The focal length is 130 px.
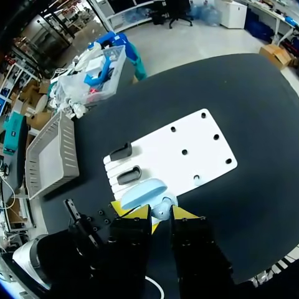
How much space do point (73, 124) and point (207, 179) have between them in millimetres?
483

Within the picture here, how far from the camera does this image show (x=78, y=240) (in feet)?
0.386

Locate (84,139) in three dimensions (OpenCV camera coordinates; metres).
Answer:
(-0.217, -0.036, 0.399)

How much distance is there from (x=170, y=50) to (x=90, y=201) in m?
1.896

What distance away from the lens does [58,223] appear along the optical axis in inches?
14.59

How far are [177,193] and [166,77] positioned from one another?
0.332 m

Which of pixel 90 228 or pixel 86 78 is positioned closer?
pixel 90 228

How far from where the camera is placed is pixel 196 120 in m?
0.291

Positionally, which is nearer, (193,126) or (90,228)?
(90,228)

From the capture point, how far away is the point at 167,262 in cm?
23.7

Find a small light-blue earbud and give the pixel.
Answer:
(163, 208)

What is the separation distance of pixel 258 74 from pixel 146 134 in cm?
42.8

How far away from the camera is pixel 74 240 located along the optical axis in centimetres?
11.6

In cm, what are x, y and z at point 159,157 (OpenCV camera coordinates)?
(2.2, 1.8, 29.8)

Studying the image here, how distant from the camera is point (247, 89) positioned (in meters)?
0.274

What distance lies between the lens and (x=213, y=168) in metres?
0.256

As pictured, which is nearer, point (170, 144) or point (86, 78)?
point (170, 144)

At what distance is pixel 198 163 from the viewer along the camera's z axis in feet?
0.880
